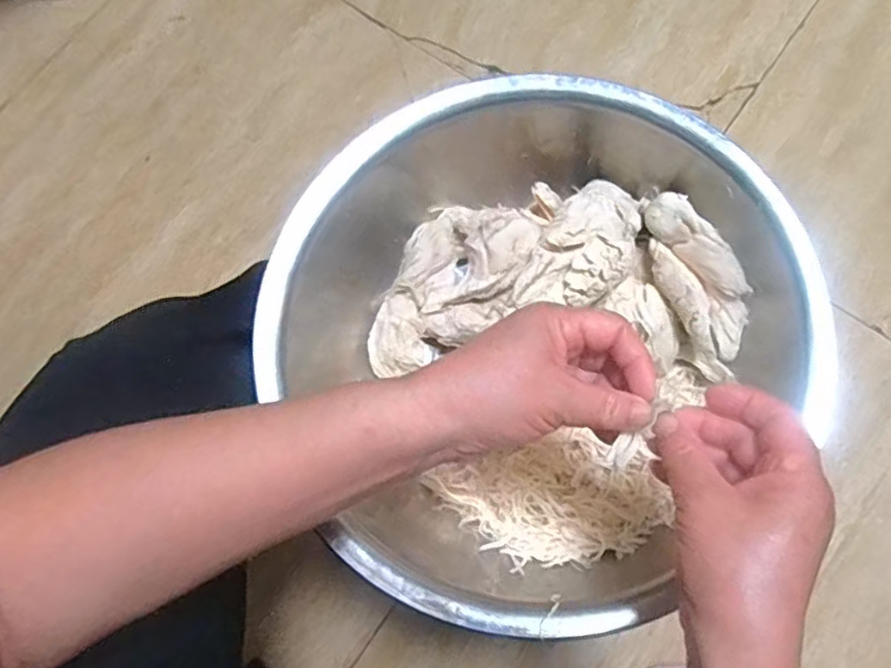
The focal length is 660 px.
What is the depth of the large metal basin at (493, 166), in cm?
48.3
